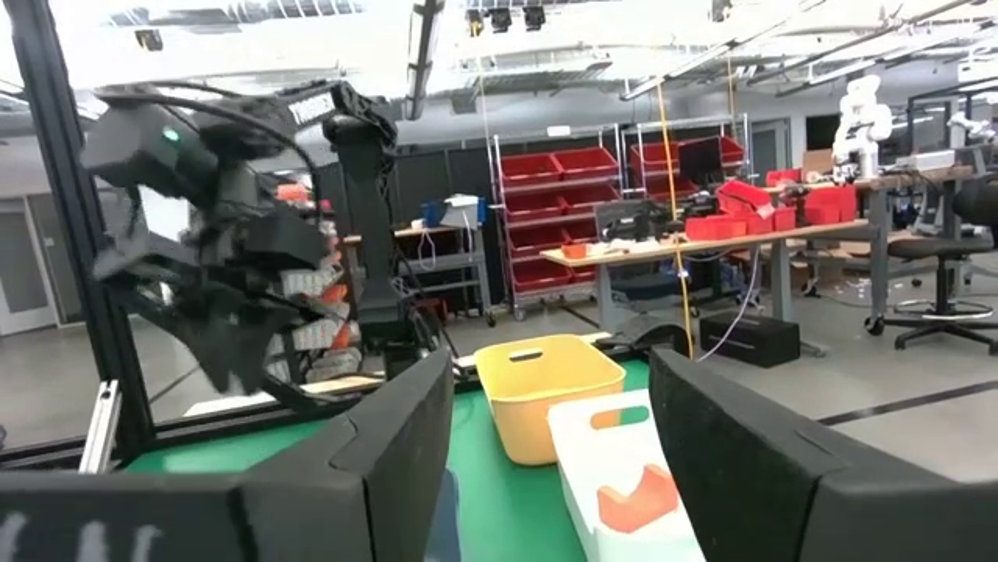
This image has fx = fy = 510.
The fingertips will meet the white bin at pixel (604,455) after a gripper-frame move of 8 cm to the right, 23 cm down and 25 cm forward.
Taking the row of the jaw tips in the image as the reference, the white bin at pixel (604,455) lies below it.
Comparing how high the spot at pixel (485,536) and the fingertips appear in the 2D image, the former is lower.
